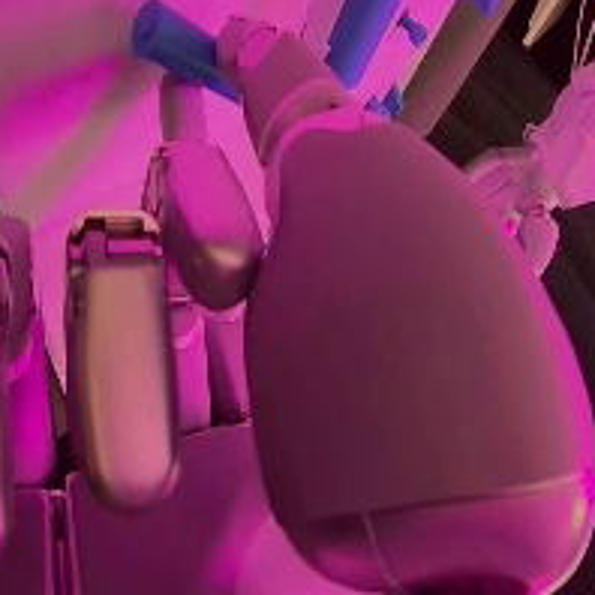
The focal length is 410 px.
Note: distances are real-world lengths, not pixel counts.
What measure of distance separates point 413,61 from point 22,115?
335mm

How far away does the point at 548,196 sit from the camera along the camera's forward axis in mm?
346

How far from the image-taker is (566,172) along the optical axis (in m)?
0.327

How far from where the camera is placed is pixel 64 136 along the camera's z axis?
11.9 cm

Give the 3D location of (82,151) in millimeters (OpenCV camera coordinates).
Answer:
(-79, -40, 130)

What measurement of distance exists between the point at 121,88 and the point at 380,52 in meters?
0.197

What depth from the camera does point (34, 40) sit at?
8.5 centimetres

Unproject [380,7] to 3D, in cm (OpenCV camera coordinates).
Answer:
(3.8, -10.0, 15.4)

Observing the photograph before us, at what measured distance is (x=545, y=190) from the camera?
1.138 ft

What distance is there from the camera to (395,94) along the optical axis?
0.331 metres

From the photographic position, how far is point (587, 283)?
1.502 m

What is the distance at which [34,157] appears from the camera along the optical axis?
0.114m

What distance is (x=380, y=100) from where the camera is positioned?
0.333m

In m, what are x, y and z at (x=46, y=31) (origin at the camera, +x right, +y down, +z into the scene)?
(-0.069, -0.055, 0.086)
